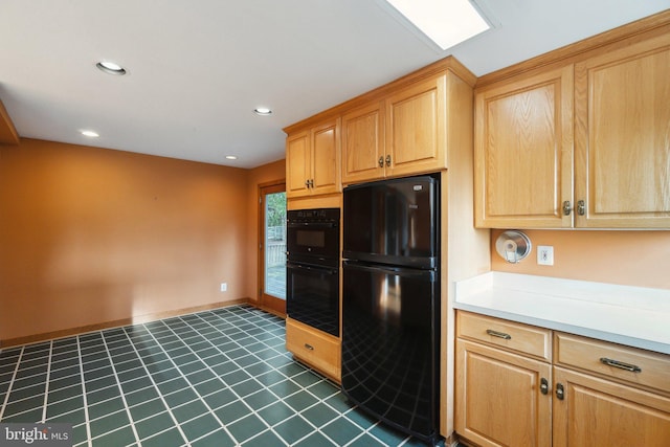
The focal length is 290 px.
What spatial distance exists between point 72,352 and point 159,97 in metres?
2.83

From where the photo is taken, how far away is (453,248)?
176cm

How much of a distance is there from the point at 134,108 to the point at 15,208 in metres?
2.18

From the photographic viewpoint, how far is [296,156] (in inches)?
109

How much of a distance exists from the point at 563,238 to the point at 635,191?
49cm

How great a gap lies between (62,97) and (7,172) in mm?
1833

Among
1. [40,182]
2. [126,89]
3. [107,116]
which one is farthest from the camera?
[40,182]

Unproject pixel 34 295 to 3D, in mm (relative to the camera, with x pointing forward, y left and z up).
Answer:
(3316, 3403, -817)

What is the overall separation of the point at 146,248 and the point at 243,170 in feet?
6.22

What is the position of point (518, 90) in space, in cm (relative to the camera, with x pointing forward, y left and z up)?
(178, -111, 81)

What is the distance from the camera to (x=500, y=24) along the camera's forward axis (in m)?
1.40

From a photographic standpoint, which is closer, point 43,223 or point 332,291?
point 332,291

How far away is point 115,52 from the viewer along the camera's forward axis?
1.65m

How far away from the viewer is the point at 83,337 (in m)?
3.47

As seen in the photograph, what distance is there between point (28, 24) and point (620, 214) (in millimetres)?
3058

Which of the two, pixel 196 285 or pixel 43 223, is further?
pixel 196 285

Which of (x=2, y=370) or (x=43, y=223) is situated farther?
(x=43, y=223)

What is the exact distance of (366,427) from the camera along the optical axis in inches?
75.9

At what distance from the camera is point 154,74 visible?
189 centimetres

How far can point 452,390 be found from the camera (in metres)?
1.77

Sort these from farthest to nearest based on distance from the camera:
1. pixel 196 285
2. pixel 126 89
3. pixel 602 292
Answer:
pixel 196 285, pixel 126 89, pixel 602 292

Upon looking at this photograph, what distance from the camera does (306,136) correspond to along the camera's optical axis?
2.67 meters

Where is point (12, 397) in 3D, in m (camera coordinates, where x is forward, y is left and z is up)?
(2.25, 2.47, -1.33)
